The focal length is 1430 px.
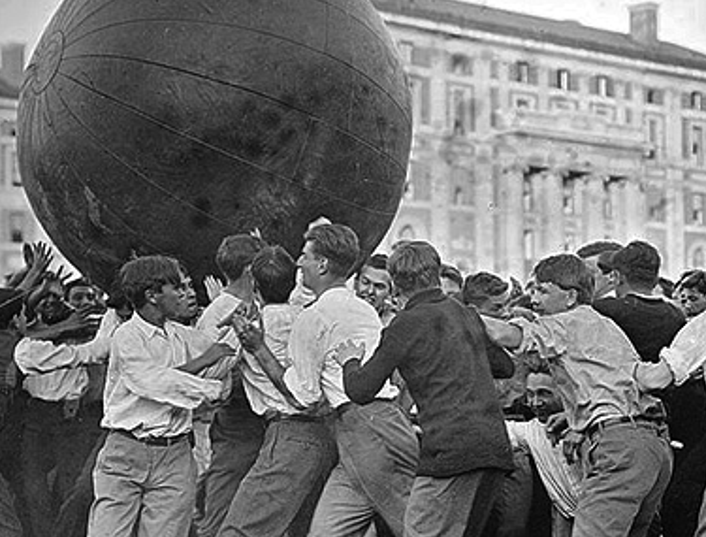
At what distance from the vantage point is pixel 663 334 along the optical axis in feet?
21.1

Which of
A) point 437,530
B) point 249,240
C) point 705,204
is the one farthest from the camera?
point 705,204

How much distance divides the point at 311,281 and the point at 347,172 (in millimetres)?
1270

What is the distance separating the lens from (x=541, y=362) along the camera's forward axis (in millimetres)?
6179

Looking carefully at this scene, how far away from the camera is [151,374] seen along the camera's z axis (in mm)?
6234

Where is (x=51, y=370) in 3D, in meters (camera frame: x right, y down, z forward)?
(-1.42, 0.48, 6.73)

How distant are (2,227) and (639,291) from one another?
4732cm

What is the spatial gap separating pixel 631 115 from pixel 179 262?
40016mm

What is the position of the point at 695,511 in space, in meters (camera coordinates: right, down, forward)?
(1.67, 1.18, 6.90)

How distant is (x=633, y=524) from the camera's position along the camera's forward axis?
231 inches

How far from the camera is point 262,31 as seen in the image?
7104 mm

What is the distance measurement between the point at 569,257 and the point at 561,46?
43.8 metres

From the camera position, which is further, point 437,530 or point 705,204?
point 705,204

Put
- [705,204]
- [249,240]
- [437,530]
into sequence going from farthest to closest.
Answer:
1. [705,204]
2. [249,240]
3. [437,530]

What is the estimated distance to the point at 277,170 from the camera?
23.4 feet

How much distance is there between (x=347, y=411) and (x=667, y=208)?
47.4 meters

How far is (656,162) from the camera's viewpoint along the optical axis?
52042 mm

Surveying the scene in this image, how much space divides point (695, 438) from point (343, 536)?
77.4 inches

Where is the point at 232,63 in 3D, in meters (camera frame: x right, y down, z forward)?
(-0.59, -1.01, 7.02)

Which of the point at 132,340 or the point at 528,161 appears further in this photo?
the point at 528,161

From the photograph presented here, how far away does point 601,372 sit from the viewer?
5.91m

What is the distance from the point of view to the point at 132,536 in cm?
642

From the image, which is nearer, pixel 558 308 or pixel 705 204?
pixel 558 308
